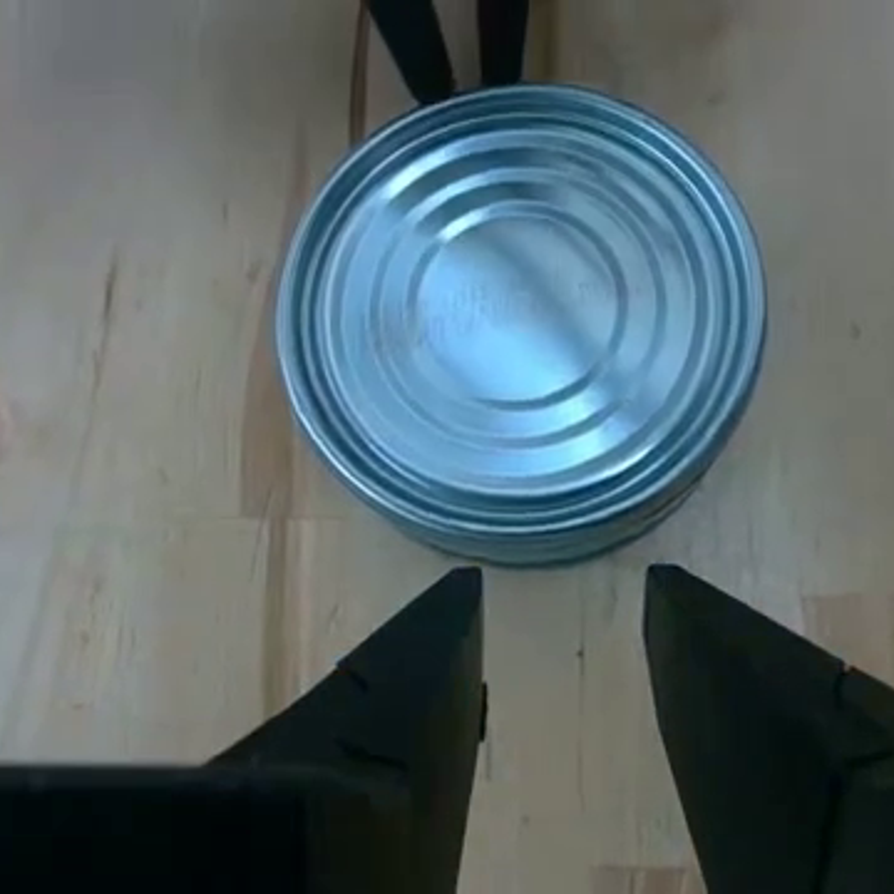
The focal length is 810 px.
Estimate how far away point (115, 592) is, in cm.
16.1
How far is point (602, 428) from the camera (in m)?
0.126
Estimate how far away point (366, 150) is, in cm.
14.2
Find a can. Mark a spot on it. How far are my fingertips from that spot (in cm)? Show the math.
Where the fingertips would meet: at (570, 595), depth ≈ 11.0 cm
Can: at (520, 319), depth ≈ 13.3 cm
Ahead = object depth - fingertip depth = 13.3 - 11.0 = 2.3 cm
Right of the fingertips ≈ -0.6 cm
Down from the fingertips ≈ -4.2 cm
Total distance = √(ahead² + right² + down²) = √(2.3² + (-0.6)² + (-4.2)²) = 4.8 cm
